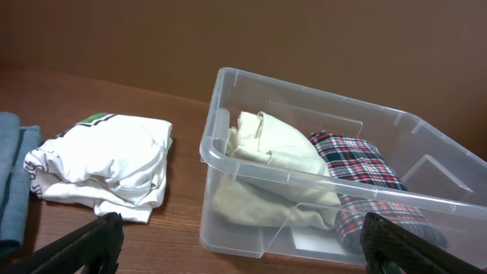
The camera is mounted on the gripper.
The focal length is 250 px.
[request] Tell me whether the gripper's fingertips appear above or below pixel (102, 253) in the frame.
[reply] above
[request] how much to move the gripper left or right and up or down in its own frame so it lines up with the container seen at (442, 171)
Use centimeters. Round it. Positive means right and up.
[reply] 31, -15
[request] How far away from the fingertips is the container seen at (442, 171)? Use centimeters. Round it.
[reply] 43
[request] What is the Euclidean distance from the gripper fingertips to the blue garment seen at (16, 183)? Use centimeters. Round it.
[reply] 28
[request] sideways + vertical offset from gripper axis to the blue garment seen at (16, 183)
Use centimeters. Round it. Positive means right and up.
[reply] -23, -8
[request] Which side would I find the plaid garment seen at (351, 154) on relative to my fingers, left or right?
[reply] right
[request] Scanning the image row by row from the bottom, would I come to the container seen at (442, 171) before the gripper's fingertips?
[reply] no
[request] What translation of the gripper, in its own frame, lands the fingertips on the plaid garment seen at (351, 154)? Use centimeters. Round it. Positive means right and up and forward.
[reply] 18, -13, 28
